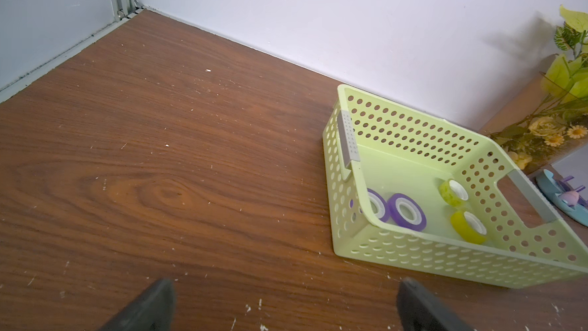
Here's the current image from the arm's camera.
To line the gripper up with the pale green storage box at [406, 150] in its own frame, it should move 21.1 centimeters to the right and 8.1 centimeters down.
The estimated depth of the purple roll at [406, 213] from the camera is 30.7 centimeters.
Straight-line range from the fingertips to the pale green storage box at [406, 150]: 36.7 centimeters.
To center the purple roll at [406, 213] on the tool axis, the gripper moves 16.5 centimeters to the right and 11.7 centimeters down.
